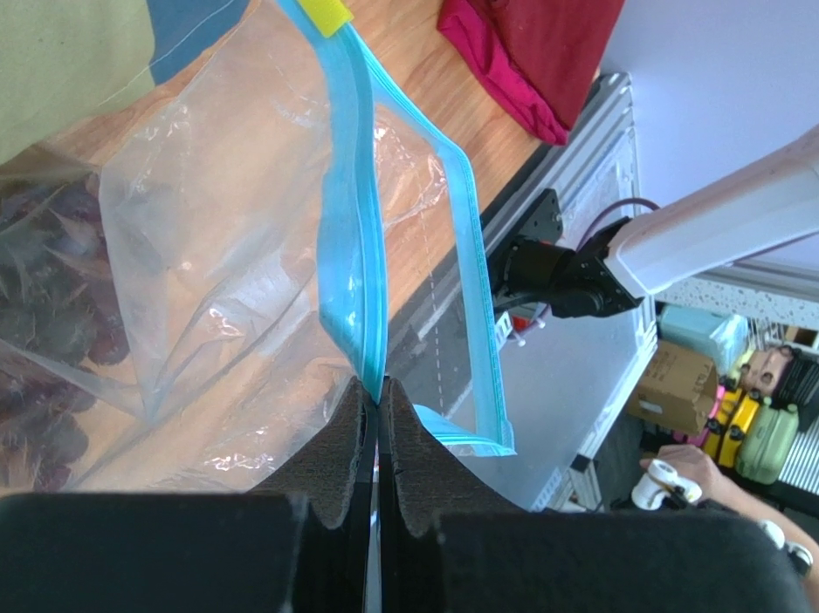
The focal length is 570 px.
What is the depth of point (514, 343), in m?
0.685
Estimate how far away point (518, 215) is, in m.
0.617
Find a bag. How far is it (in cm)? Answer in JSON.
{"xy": [766, 450], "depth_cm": 347.6}
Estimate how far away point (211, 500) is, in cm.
3.3
